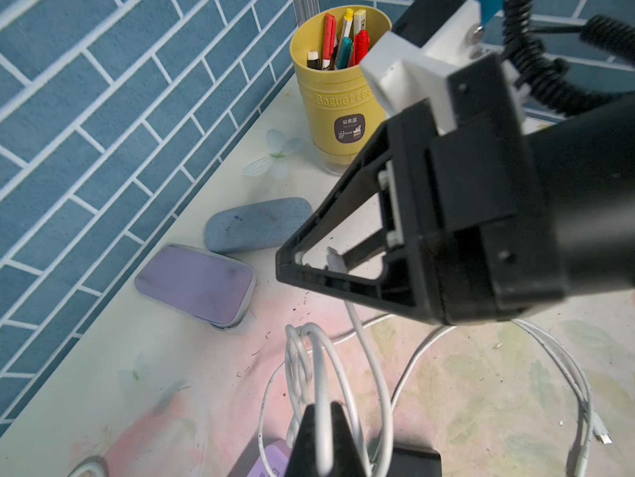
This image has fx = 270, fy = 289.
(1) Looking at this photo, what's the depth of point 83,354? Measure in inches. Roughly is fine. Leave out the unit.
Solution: 15
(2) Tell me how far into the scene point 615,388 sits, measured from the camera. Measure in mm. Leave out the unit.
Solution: 247
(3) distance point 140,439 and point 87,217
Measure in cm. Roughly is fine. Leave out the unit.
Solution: 26
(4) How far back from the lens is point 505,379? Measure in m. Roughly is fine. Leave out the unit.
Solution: 0.27
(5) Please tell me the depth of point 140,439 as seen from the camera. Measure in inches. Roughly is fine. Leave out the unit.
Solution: 12
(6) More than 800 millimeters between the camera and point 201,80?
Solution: No.
